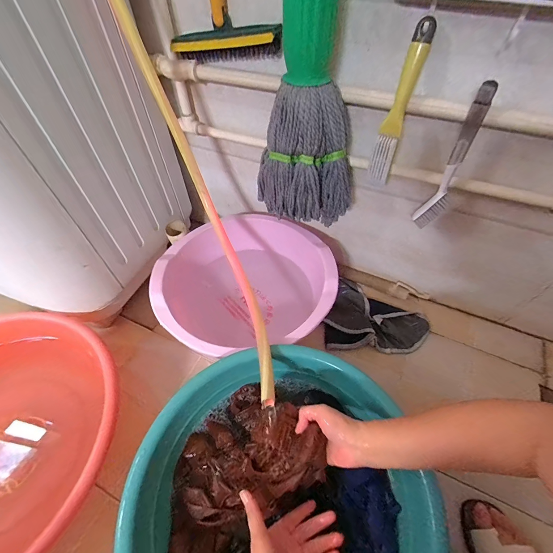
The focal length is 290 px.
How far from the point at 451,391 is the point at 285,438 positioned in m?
0.458

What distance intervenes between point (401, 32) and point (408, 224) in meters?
0.353

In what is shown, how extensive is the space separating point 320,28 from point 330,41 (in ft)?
0.095

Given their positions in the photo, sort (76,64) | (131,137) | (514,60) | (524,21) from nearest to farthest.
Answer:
(524,21)
(514,60)
(76,64)
(131,137)

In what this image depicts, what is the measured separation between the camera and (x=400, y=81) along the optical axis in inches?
17.24

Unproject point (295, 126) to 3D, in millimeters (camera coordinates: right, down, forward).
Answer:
(30, -241, 473)

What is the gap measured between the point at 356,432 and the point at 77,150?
0.614 meters

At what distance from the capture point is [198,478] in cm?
47.8

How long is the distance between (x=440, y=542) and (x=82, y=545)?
57.1 centimetres

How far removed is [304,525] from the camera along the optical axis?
41.2 cm

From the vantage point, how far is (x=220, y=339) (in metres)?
0.703

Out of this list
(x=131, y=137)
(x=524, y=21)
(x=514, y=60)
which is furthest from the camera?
(x=131, y=137)

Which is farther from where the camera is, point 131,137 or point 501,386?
point 501,386

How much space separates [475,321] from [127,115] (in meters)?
0.933

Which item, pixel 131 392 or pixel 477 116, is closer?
pixel 477 116

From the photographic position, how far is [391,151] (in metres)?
0.476

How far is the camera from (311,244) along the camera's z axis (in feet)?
2.283

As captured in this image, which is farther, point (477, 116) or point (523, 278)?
point (523, 278)

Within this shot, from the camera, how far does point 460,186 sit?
1.800 feet

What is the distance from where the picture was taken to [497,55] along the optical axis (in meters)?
0.384

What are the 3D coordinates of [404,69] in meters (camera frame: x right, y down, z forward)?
(0.188, -0.303, 0.430)

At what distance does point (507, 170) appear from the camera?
53.0 centimetres

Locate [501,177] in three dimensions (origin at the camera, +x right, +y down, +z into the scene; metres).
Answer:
(0.420, -0.184, 0.548)
